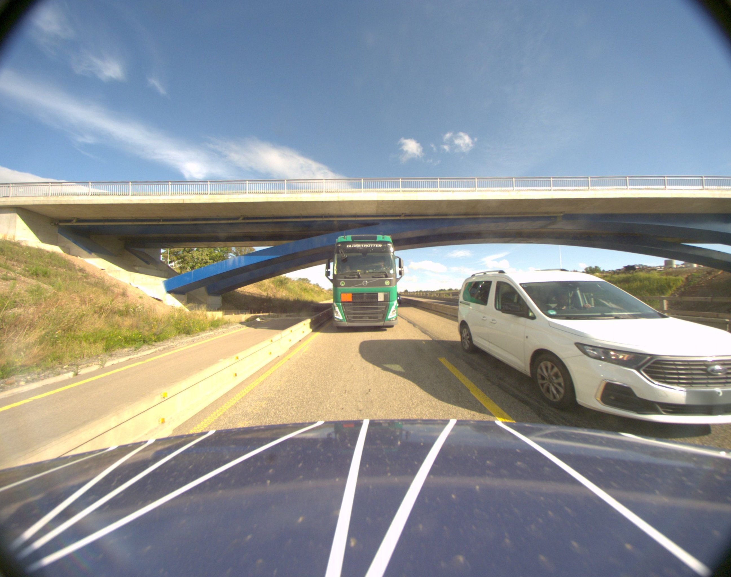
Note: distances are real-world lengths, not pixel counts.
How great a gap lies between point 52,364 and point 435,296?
43073 mm

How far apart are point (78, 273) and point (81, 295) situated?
8423 millimetres

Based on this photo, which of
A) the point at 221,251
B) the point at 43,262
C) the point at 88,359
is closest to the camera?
the point at 88,359

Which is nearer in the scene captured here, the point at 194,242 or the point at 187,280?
the point at 187,280

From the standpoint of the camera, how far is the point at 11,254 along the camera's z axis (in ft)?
43.9

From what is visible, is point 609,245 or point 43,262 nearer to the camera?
point 43,262

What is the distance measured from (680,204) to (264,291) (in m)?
39.8

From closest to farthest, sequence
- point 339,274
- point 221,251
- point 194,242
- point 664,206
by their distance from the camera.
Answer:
point 339,274, point 664,206, point 194,242, point 221,251

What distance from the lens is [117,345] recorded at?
7.13 meters

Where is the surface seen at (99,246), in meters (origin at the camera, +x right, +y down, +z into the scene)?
(-21.24, -3.56, 20.35)

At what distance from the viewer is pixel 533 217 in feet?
62.2

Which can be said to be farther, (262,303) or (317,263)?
(262,303)

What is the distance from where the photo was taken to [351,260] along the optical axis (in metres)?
10.5

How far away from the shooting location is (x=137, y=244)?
24.2m

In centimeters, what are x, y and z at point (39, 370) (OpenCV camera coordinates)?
(-707, 172, 554)

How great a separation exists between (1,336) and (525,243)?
106 ft

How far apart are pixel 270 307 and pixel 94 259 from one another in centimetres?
1458

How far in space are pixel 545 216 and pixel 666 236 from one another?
1180 cm

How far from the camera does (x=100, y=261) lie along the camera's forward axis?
18.5 meters

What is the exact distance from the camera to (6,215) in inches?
644

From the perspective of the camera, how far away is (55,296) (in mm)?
8875

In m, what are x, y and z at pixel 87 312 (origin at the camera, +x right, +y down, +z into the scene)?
(-8.87, 0.66, 8.14)

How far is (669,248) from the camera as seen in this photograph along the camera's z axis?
24174 millimetres
